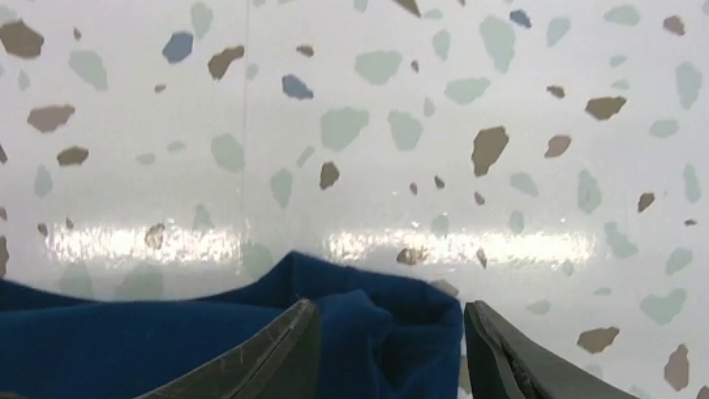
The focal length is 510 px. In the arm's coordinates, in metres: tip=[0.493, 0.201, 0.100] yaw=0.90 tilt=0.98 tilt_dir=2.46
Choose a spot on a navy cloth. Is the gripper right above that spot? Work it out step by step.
Navy cloth: pixel (76, 355)
Going straight down, the gripper lands at: (388, 312)
Gap right in the image ≈ -0.116 m
Gap up in the image ≈ -0.017 m
Image right, in the arm's axes = (cos(yaw), sin(yaw)) = (cos(0.90), sin(0.90)) = (0.622, 0.783)
Image up, in the arm's axes = (-sin(yaw), cos(yaw)) = (-0.783, 0.622)
Move = gap right × image right + gap up × image up = -0.116 × (0.622, 0.783) + (-0.017) × (-0.783, 0.622) = (-0.059, -0.101) m
New position = tip + move = (0.493, 0.201) + (-0.059, -0.101) = (0.434, 0.100) m
Length of the move = √((-0.059)² + (-0.101)²) = 0.117 m
Lined up (within 0.02 m)? 0.117 ≥ 0.02, so no
